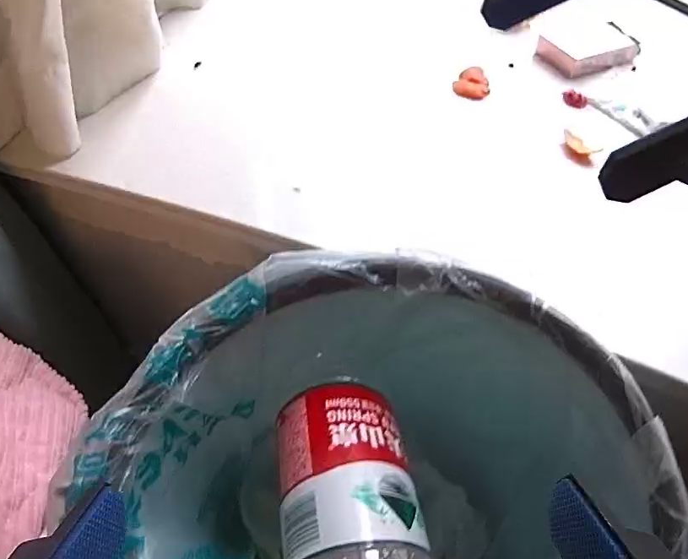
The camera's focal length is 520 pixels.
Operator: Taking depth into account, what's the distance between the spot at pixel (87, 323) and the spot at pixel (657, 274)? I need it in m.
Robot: 0.686 metres
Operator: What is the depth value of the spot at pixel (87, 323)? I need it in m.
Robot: 0.665 metres
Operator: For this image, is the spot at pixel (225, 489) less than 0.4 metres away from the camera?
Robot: yes
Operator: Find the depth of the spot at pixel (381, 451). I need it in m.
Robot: 0.211 metres
